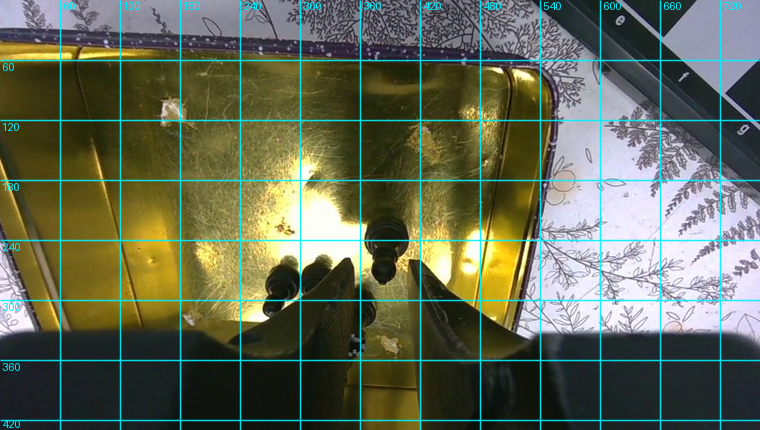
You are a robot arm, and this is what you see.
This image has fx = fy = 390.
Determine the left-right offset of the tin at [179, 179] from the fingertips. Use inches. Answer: 3 inches to the left
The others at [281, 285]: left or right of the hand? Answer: Left
